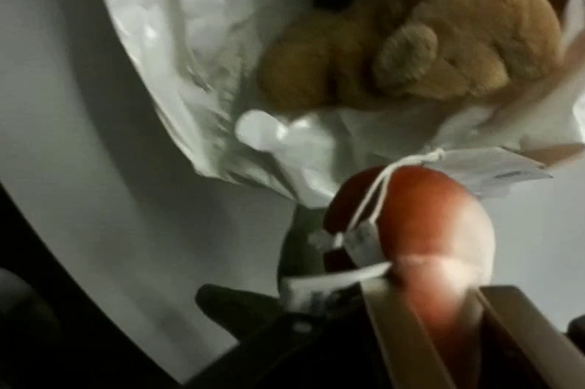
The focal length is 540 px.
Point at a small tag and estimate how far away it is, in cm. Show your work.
Position in the image: (362, 240)
Opposite edges: (356, 225), (368, 266)
Apparent size = √((368 − 356)² + (266 − 225)²) = 43 px
Physical size ≈ 1.1 cm
Distance = focal length × physical size ÷ apparent size = 540 × 1.1 ÷ 43 = 13.8 cm
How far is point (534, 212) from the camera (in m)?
0.310
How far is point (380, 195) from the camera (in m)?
0.139
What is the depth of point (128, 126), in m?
0.426
